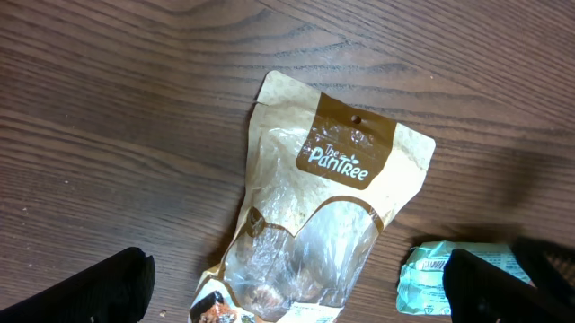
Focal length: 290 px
The camera is separated from pixel (202, 292) by 0.23m.
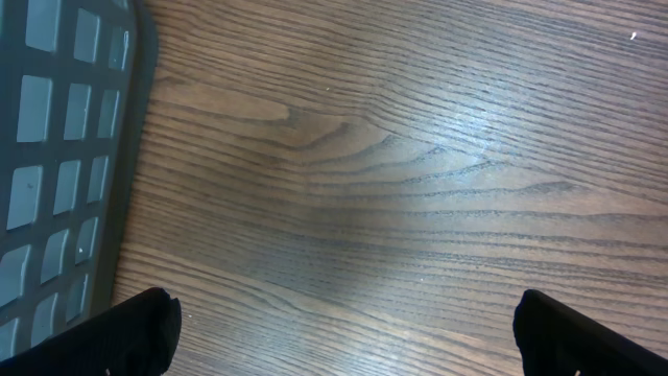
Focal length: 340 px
The camera is separated from pixel (440, 309) by 0.23m.
